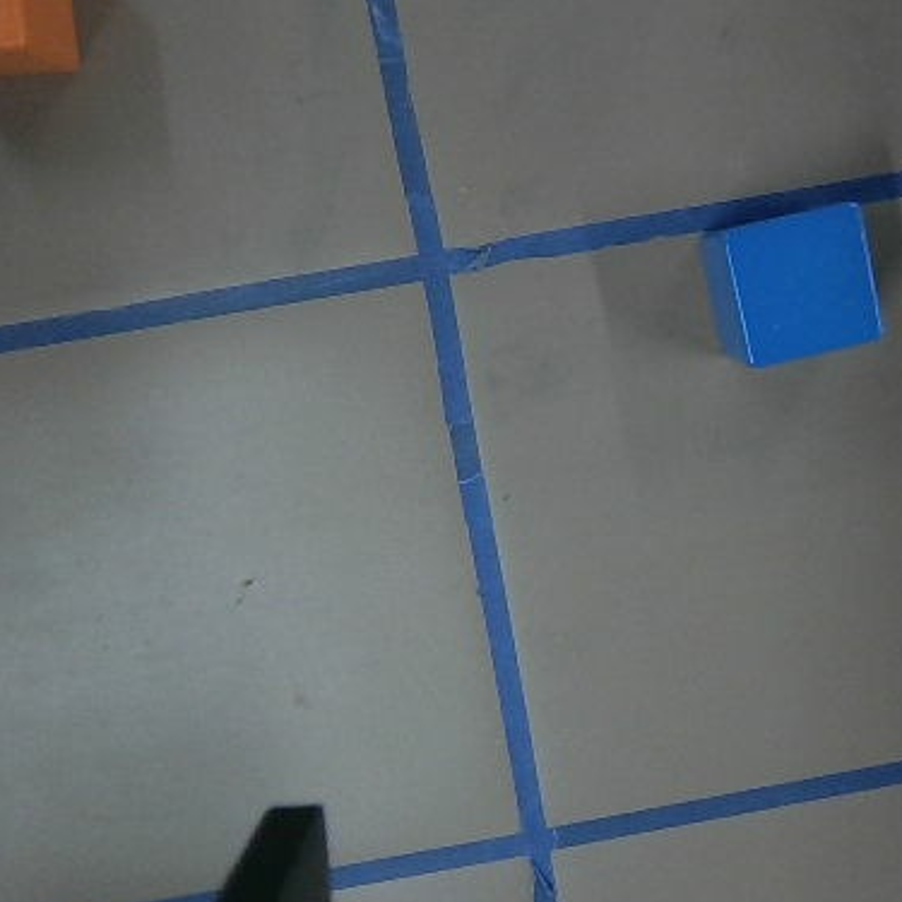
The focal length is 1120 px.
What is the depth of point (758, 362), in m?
0.39
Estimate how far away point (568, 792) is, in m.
0.46
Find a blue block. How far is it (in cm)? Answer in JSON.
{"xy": [794, 289], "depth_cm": 38.9}
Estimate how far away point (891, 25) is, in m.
0.43
